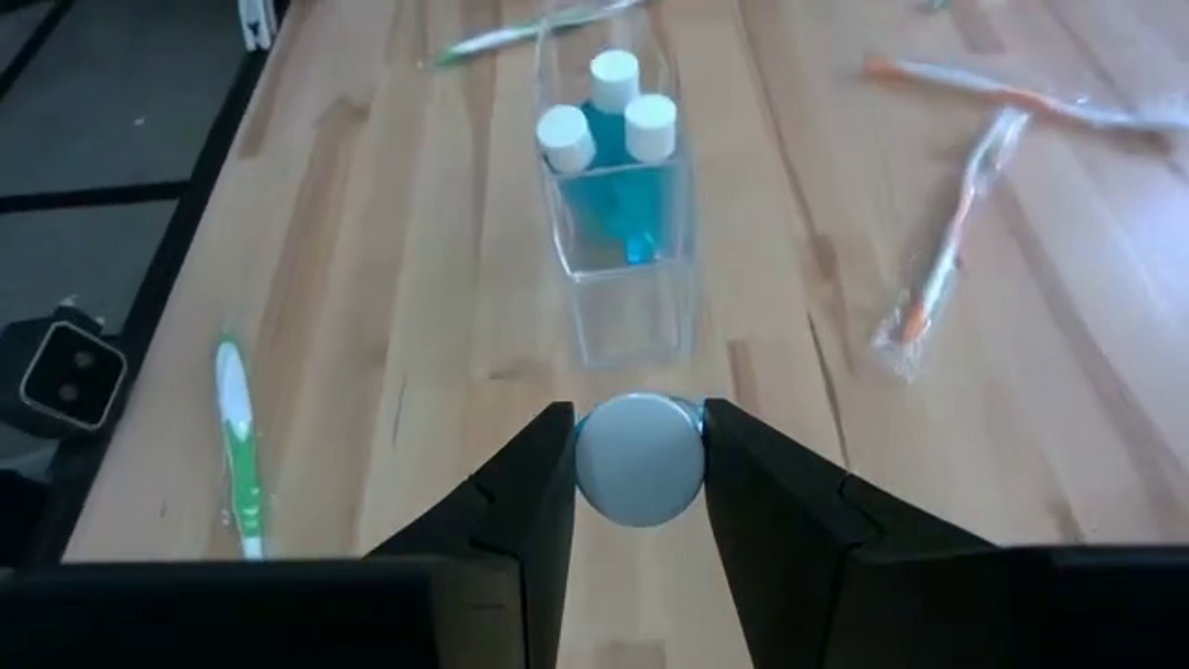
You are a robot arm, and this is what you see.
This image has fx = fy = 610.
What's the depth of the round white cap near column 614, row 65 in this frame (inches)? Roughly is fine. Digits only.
11

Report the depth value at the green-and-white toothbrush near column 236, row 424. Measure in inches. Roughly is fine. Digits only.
12

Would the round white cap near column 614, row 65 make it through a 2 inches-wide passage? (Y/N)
Y.

